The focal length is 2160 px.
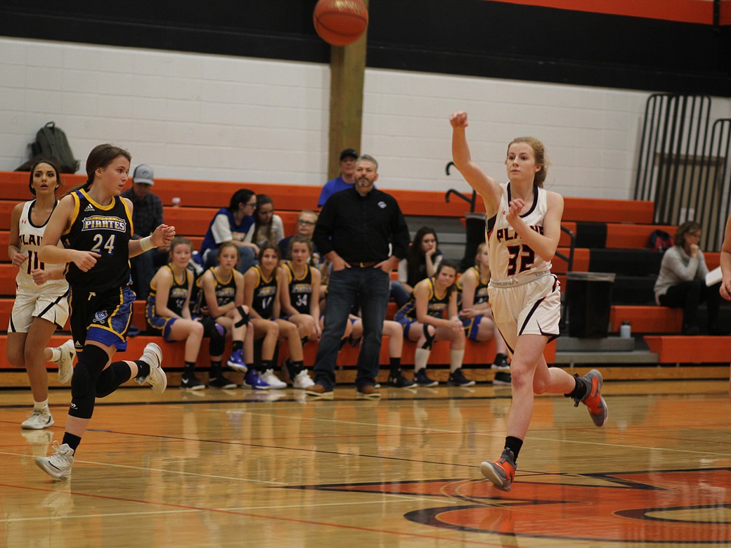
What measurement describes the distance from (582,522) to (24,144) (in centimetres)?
1587

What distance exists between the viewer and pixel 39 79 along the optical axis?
2284 centimetres

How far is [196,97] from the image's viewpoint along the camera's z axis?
79.8 ft

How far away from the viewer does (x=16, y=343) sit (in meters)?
12.9

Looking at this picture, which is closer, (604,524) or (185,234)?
(604,524)

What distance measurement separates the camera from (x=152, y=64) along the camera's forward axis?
23.9 meters

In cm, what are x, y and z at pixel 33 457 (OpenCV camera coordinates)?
(-162, 89, 1053)

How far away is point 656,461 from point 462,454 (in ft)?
3.32

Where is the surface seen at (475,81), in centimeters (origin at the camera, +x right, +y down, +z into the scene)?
(140, -245, 2740)

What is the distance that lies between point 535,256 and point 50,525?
300 cm

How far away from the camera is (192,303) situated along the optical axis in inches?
744

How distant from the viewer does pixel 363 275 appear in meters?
17.4

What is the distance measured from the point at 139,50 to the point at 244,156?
1.91 metres

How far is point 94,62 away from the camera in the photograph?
76.5ft

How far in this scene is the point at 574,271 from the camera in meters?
24.9

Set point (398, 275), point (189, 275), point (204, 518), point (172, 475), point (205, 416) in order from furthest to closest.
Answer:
point (398, 275) > point (189, 275) > point (205, 416) > point (172, 475) > point (204, 518)

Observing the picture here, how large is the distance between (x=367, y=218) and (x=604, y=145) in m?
12.1

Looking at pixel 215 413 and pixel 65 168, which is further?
pixel 65 168

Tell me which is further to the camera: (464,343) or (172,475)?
(464,343)

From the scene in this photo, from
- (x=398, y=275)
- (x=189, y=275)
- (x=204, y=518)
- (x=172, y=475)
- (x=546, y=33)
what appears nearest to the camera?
(x=204, y=518)

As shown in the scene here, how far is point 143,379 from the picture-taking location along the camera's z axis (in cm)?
1085

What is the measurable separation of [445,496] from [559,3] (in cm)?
2040

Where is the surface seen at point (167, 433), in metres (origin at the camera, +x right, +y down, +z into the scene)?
(-1.15, 0.93, 12.50)
